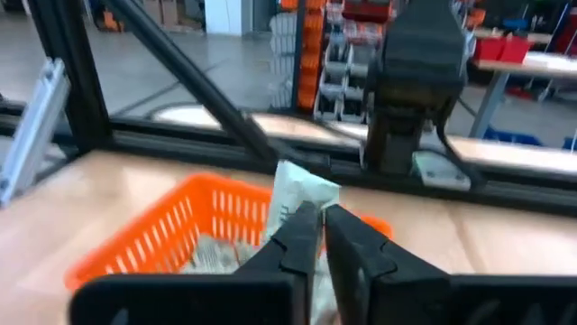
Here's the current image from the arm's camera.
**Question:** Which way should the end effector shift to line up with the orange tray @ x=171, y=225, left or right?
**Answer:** Should be left.

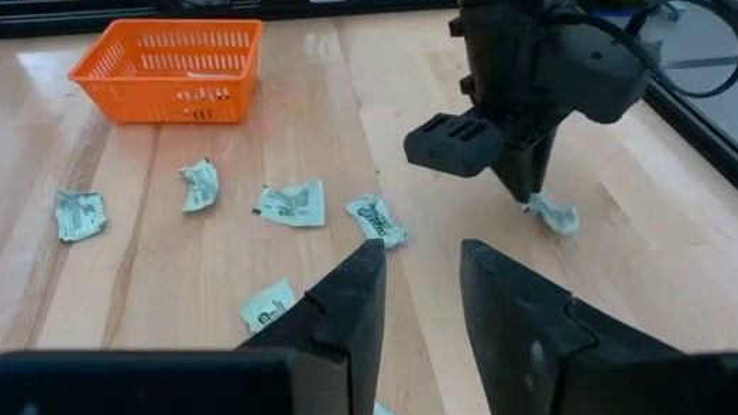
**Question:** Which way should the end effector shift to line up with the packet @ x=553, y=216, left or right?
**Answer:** Should be right.

